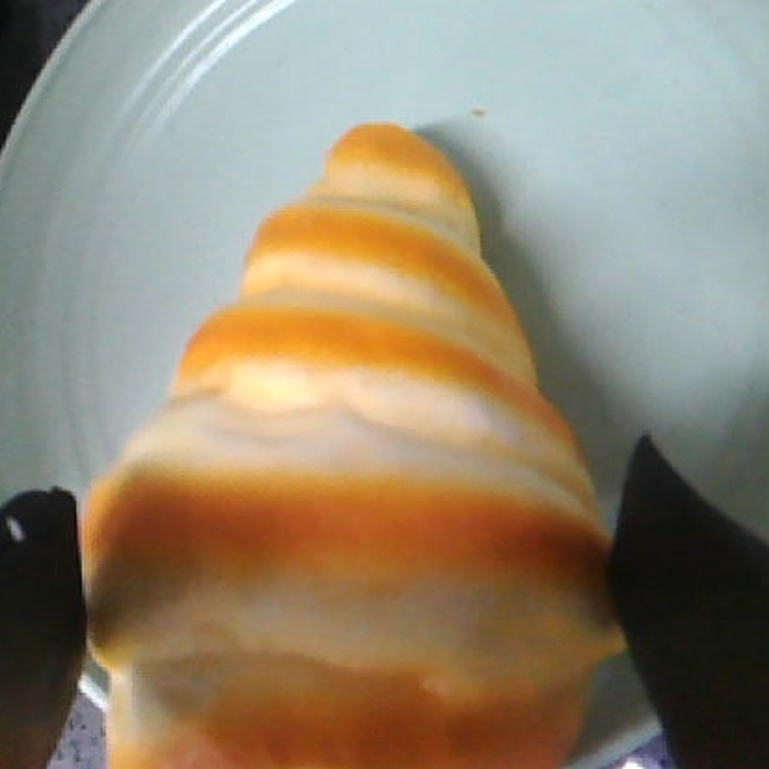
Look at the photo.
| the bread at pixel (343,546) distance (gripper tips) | 8 mm |
